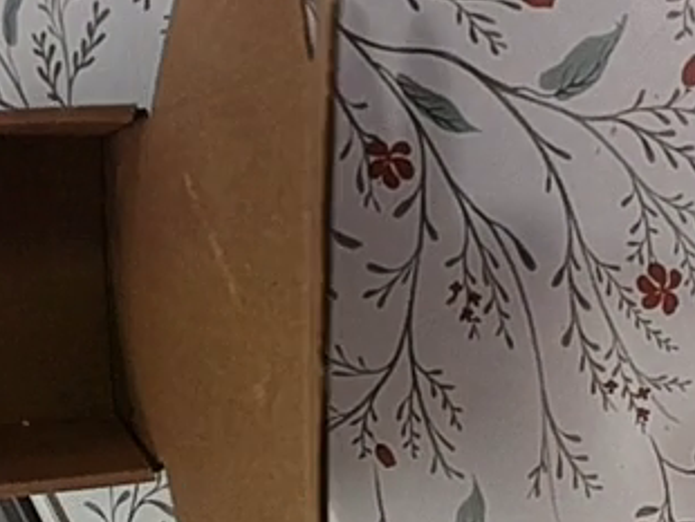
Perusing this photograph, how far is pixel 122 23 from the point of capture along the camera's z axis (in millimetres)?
254

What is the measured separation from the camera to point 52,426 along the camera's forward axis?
0.25m

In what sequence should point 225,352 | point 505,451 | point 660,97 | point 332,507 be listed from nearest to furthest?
1. point 225,352
2. point 660,97
3. point 505,451
4. point 332,507

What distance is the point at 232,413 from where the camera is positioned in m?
0.16

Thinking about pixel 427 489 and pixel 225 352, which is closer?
pixel 225 352

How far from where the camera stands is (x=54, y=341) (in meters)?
0.25

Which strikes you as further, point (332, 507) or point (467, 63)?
point (332, 507)

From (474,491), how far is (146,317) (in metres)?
0.11

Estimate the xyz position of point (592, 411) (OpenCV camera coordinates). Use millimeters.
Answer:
(73, 44, 218)

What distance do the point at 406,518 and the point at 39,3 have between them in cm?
23.0

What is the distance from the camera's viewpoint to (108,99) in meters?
0.26

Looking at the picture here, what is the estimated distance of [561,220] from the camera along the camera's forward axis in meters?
0.21

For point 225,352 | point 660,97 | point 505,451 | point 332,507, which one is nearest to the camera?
point 225,352

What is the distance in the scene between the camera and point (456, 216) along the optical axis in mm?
225

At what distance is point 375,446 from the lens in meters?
0.24

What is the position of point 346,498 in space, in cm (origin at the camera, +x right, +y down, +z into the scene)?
(0.0, 7.9, 24.7)

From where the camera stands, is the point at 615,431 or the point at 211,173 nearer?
the point at 211,173

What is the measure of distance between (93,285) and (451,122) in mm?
131

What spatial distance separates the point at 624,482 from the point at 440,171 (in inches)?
4.32

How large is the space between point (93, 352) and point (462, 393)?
125 mm

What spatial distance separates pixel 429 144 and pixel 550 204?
0.04 meters

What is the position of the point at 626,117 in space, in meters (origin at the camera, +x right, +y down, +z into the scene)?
(0.079, -0.041, 0.206)

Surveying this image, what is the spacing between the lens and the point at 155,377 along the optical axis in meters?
0.21
